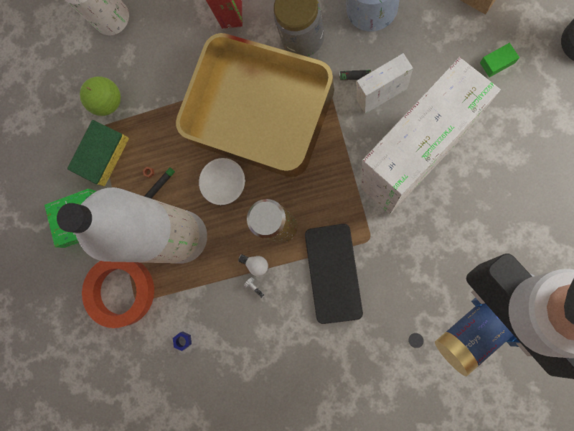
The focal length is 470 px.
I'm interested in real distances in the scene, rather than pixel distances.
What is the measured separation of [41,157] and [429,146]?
2.207 ft

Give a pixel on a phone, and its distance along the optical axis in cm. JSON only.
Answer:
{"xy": [333, 274], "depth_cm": 73.8}

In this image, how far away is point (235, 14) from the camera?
30.48 inches

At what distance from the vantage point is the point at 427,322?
0.719 metres

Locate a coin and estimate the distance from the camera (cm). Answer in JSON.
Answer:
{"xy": [416, 340], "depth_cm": 71.6}

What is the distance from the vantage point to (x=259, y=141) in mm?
785

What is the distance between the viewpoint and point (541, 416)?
682 mm

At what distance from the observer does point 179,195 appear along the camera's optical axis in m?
0.798

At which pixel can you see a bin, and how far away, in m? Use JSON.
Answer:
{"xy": [256, 104], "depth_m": 0.792}

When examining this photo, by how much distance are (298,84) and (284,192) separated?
7.12 inches

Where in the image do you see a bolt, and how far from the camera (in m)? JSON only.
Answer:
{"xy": [253, 287], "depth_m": 0.750}

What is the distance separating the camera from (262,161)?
2.389 ft

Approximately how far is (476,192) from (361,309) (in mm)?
252

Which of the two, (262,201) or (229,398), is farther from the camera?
(229,398)

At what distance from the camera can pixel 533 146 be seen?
723mm

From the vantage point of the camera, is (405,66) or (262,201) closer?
(262,201)

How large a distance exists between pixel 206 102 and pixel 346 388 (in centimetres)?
51.7

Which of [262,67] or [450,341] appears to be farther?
[262,67]

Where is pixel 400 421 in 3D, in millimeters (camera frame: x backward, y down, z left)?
(-709, 307, -169)

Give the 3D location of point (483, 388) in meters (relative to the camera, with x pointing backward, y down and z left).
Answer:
(-0.697, 0.255, -0.288)

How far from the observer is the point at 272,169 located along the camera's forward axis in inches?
29.45
